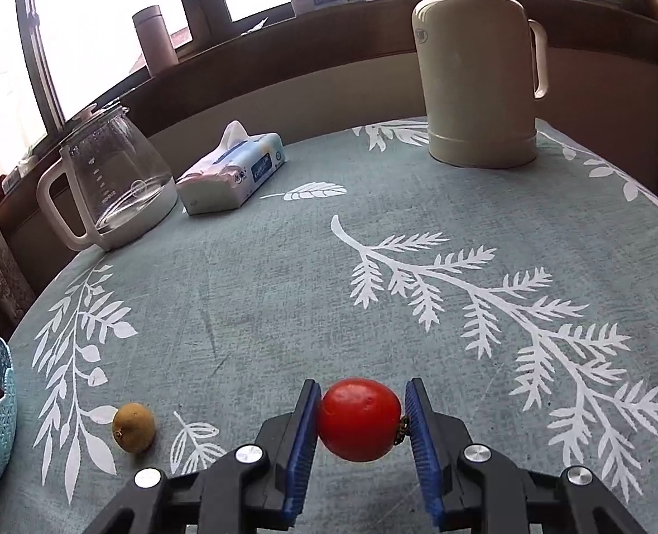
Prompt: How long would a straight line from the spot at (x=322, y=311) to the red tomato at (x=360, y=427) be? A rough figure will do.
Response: 0.11 m

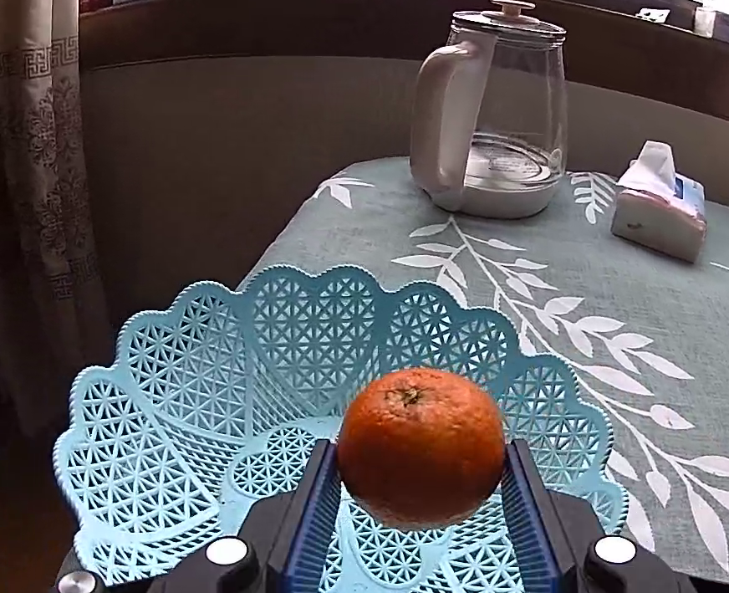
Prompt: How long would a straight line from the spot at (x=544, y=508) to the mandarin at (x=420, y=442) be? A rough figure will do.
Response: 0.03 m

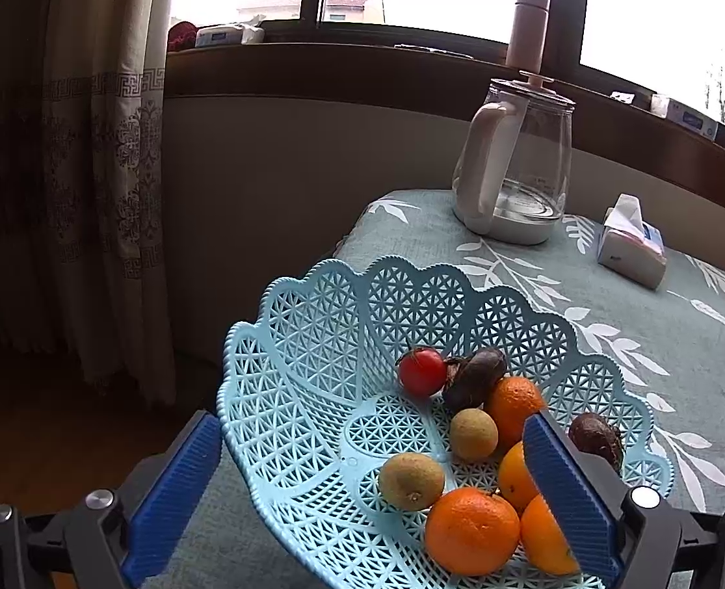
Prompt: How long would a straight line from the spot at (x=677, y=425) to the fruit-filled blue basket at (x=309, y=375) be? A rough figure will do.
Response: 0.27 m

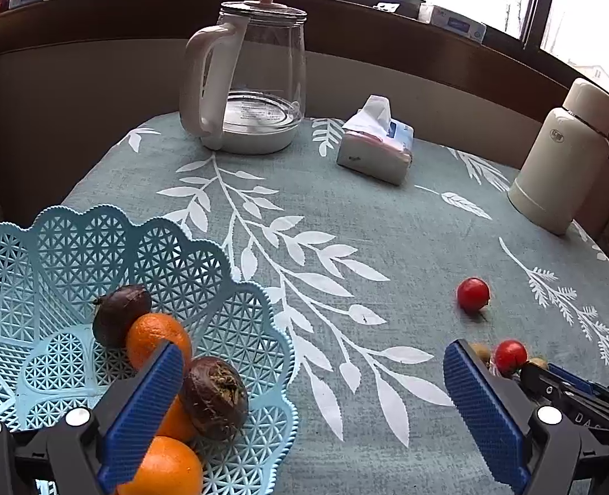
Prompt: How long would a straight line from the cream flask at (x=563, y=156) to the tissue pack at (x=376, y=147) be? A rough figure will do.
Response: 0.29 m

